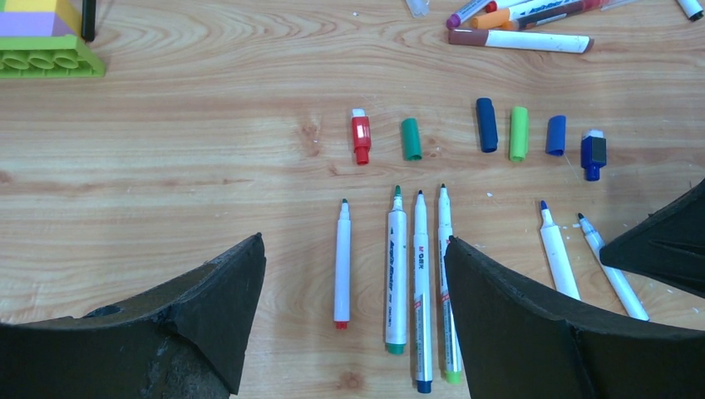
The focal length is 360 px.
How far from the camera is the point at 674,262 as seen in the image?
0.210 m

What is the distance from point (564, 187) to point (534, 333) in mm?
234

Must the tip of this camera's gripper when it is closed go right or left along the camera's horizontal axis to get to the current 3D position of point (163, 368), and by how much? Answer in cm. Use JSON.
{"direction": "left", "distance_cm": 3.7}

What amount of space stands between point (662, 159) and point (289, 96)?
30.1 centimetres

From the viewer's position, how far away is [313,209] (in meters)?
0.253

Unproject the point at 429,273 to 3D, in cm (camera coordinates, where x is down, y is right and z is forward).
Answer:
(4.8, 4.8, 24.7)

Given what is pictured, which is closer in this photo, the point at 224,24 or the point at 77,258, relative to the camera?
the point at 77,258

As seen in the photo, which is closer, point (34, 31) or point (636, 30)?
point (34, 31)

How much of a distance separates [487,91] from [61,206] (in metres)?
0.322

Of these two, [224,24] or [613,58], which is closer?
[224,24]

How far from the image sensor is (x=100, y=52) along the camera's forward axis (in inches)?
10.66

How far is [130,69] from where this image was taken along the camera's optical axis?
269 millimetres

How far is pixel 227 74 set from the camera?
0.901 ft

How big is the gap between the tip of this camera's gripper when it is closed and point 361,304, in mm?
103

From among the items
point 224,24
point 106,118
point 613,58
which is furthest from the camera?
point 613,58

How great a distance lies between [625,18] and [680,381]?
387 mm

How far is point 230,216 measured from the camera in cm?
24.7

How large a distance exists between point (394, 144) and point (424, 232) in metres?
0.071

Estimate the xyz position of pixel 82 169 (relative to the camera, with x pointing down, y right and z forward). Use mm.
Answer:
(-23, -192, 247)

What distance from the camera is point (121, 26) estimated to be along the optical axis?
0.912ft

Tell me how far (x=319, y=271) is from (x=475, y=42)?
8.79 inches

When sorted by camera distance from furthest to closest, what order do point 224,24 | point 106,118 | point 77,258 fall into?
point 224,24, point 106,118, point 77,258

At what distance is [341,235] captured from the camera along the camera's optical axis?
24.3 cm

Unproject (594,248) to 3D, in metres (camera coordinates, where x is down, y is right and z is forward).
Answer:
(0.033, 0.171, 0.259)

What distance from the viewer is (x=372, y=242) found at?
0.823ft

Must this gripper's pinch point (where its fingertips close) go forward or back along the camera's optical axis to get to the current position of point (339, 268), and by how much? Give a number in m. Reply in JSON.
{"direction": "forward", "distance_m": 0.088}

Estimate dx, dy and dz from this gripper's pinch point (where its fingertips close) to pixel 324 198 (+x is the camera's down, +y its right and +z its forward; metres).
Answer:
(-0.021, -0.023, 0.107)
